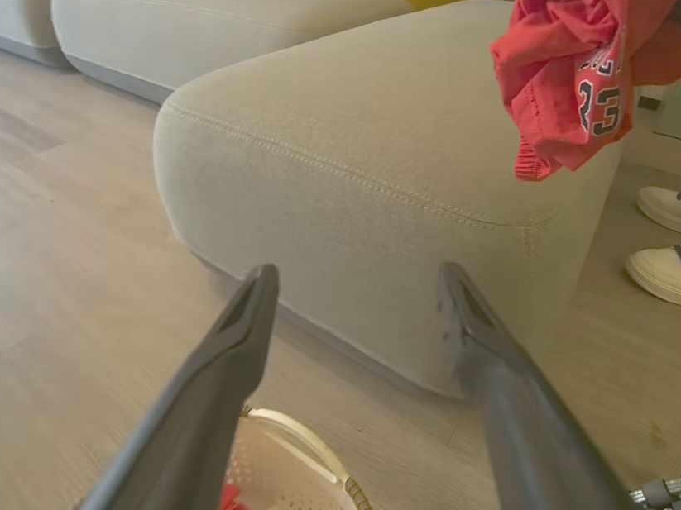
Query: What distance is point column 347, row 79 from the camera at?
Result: About 50.2 centimeters
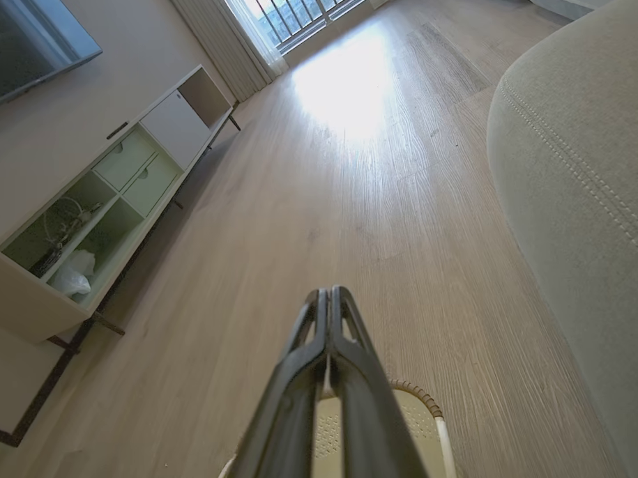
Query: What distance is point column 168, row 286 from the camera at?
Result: About 140.9 centimeters
